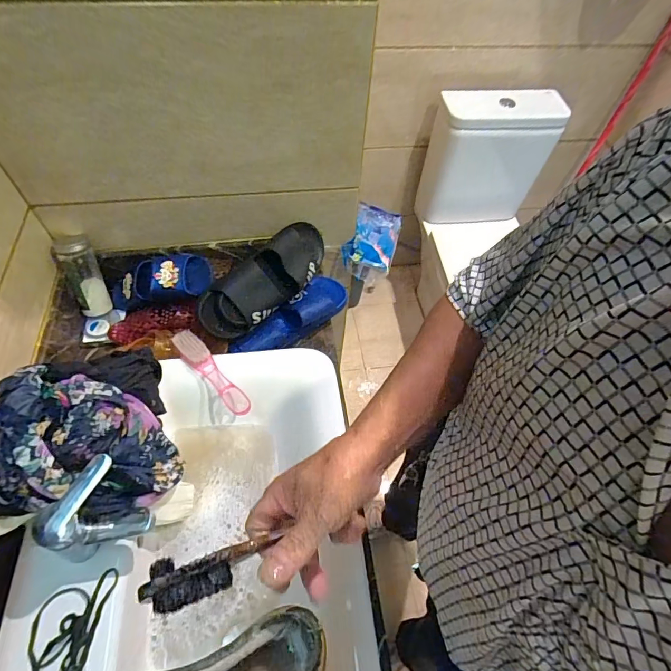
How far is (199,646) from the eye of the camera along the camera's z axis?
56.3 centimetres

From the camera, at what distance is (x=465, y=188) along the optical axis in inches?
65.87

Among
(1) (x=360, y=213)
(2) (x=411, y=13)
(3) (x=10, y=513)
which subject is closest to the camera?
(3) (x=10, y=513)

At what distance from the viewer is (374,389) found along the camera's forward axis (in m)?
1.616

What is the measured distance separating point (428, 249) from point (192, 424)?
60.69 inches

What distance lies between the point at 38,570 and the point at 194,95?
0.706m

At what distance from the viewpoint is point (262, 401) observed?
72.8 cm

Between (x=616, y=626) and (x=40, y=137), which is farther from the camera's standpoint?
(x=40, y=137)

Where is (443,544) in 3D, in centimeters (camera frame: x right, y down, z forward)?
(9.8, 18.8, 37.9)

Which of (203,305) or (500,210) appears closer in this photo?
(203,305)

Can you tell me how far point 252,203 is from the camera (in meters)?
0.821

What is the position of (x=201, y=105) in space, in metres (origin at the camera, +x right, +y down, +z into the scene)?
(-0.212, -0.364, 0.663)

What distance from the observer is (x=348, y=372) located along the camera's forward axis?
1.661 m

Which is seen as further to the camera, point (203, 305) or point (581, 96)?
point (581, 96)

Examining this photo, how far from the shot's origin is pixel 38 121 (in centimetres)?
63.2

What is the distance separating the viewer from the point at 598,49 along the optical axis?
1.402m

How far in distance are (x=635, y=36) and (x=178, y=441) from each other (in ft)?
6.190

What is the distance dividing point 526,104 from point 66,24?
1.252 meters

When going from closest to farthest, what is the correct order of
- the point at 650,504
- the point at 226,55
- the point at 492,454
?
the point at 650,504 < the point at 492,454 < the point at 226,55

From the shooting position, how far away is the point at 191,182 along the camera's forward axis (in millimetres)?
756

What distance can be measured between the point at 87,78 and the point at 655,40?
179.7cm

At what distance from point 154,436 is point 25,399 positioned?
156mm

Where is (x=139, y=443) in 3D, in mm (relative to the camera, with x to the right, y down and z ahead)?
(-257, 141, 550)
